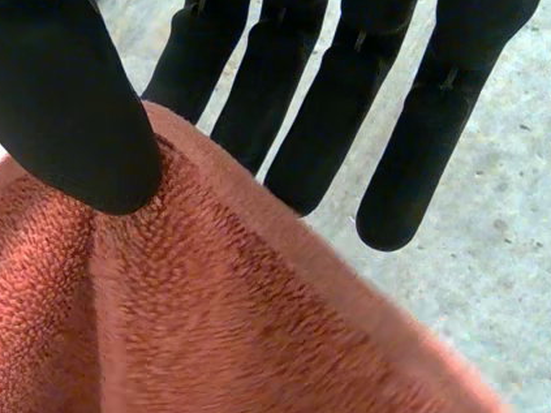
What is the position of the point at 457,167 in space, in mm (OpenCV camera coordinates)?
(215, -46, 635)

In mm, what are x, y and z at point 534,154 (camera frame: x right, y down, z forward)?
(288, -57, 605)

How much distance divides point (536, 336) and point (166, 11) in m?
0.729

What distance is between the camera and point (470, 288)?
0.615 m

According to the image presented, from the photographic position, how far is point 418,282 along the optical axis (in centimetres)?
63.8

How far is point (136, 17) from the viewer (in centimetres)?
89.3

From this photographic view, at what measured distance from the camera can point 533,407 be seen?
57.3 cm

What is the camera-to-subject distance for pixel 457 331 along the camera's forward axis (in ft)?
2.015

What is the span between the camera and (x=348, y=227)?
2.262 feet

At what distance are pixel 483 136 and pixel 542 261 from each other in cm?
15.6

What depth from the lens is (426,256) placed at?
0.638 m

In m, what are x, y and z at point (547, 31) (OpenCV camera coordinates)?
(0.303, -0.195, 0.612)

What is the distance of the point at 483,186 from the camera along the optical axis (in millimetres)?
621

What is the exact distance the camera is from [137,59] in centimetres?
87.9
